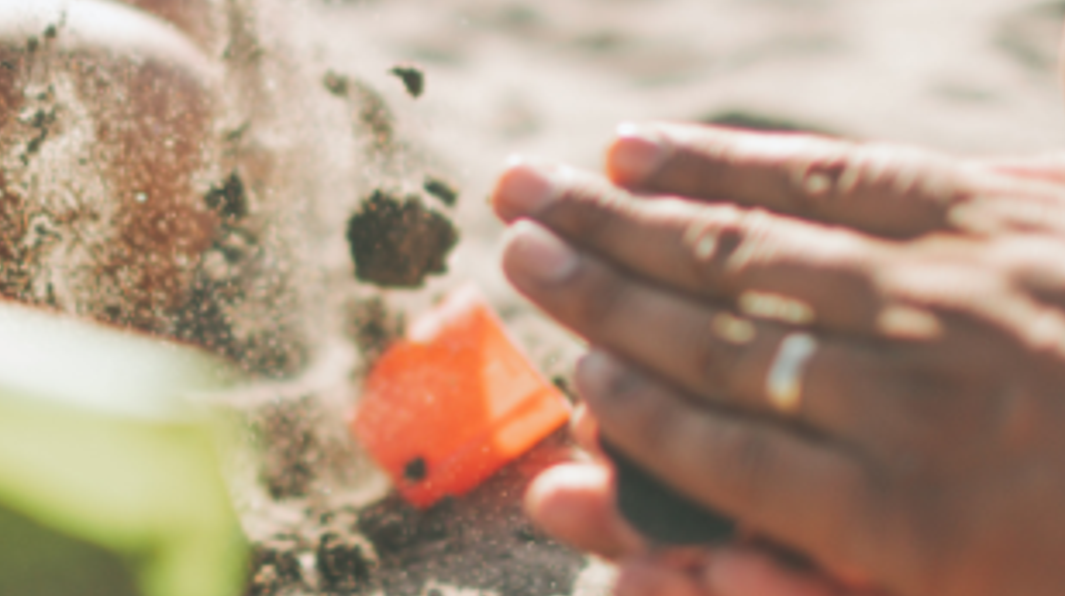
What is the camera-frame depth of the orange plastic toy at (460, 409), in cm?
97.8
